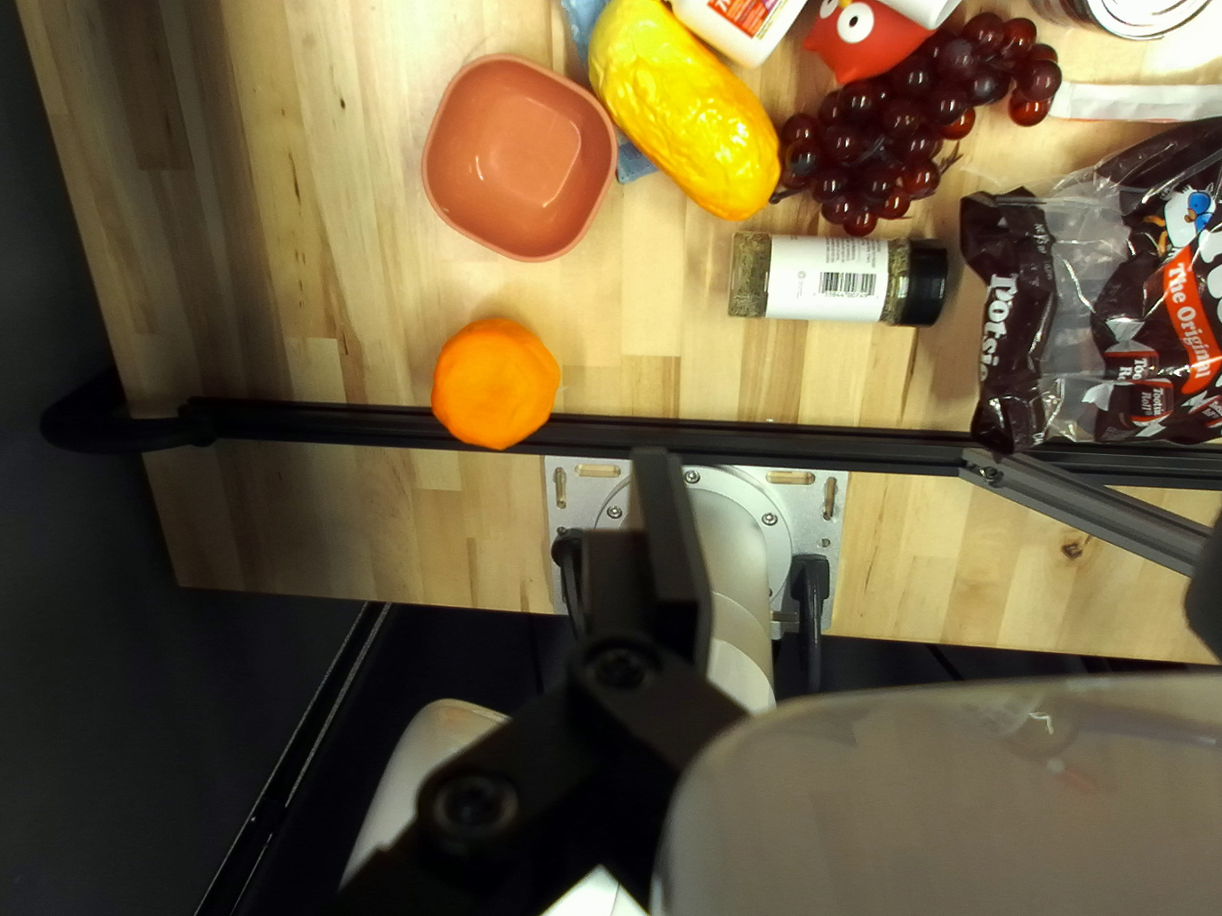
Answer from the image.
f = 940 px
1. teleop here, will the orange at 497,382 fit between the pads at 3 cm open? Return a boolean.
False
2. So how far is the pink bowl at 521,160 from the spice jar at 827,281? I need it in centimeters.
About 17.3 cm.
